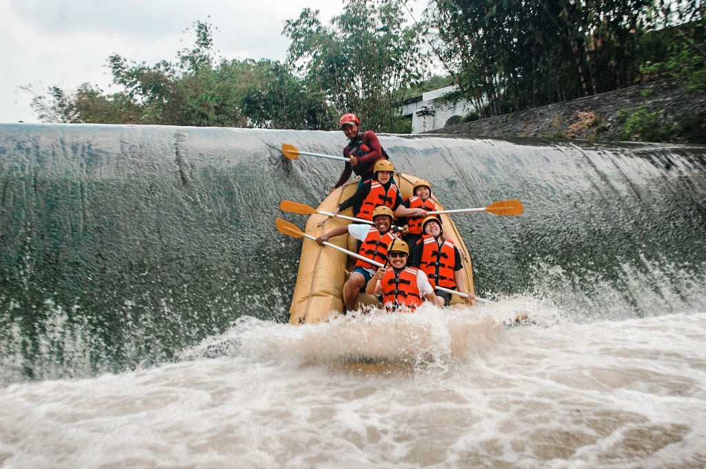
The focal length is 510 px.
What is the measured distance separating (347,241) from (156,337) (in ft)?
5.18

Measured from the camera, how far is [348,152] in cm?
448

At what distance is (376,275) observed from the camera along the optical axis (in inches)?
135

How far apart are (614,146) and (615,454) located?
5.00m

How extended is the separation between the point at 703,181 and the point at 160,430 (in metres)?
6.20

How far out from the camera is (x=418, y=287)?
3.45 m

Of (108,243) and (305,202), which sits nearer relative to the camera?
(108,243)

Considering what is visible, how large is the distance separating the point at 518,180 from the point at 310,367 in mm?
3279

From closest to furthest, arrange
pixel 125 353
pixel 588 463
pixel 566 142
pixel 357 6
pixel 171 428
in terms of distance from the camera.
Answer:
pixel 588 463 < pixel 171 428 < pixel 125 353 < pixel 566 142 < pixel 357 6

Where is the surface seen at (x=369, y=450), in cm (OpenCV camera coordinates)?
(7, 91, 214)

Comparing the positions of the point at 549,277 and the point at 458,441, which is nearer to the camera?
the point at 458,441

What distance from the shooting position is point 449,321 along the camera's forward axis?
331 centimetres

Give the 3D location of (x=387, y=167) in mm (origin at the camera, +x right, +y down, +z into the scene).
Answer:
(276, -546, 4105)

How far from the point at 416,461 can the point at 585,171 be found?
15.0ft

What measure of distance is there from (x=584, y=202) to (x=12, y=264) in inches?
204

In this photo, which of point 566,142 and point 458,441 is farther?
point 566,142

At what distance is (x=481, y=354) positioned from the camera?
11.1 ft

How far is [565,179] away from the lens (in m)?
5.50

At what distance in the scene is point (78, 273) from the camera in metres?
3.59

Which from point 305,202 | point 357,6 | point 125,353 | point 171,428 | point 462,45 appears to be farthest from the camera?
point 357,6

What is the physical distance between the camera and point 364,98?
16.0m

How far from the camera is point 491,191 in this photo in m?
5.20

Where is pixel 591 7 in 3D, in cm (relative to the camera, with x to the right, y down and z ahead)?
(398, -380, 848)
